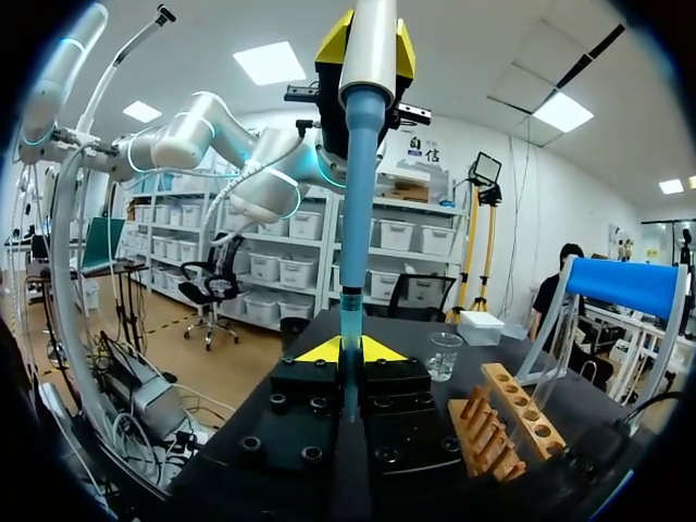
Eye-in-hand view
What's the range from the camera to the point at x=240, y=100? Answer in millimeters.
2195 mm
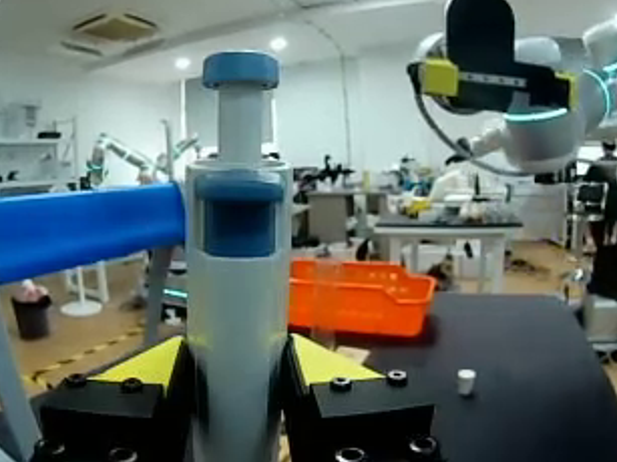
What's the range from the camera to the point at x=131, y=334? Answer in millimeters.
2522 mm
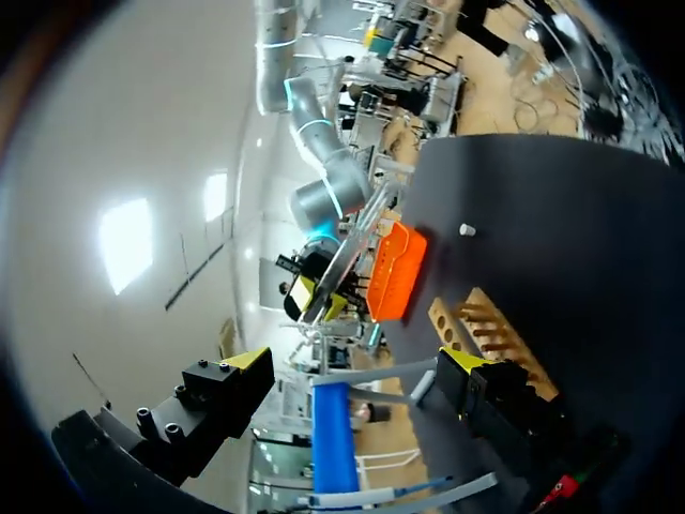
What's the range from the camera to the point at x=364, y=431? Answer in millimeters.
3013 mm
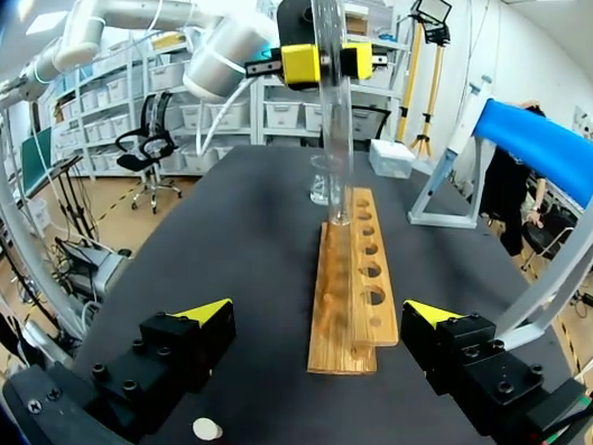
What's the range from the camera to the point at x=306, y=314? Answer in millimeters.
262 mm
